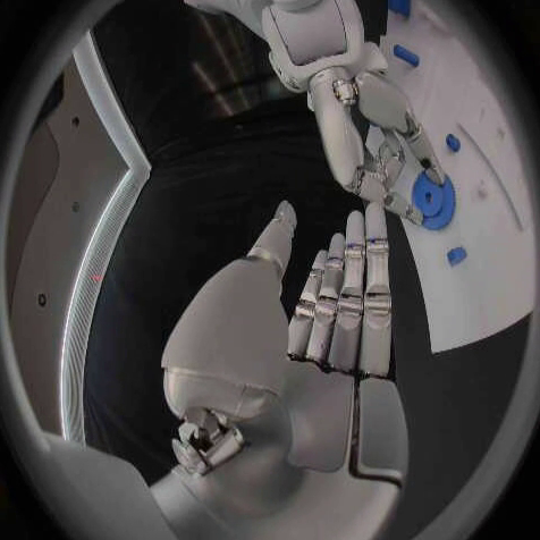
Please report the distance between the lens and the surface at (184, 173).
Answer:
104.5 cm
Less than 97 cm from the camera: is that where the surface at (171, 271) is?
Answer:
yes
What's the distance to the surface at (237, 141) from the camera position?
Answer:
110.6 cm
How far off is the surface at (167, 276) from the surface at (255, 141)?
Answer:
102.7 cm
